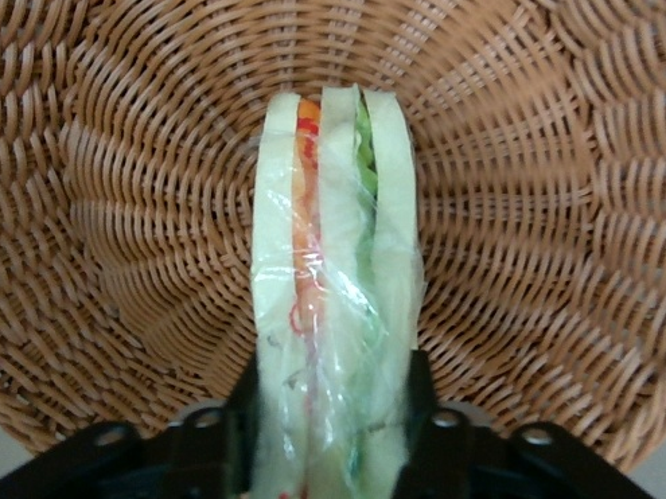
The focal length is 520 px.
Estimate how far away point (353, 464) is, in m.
0.137
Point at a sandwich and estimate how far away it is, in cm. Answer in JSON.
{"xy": [335, 283], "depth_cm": 14.5}
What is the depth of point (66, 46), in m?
0.201
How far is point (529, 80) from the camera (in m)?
0.190
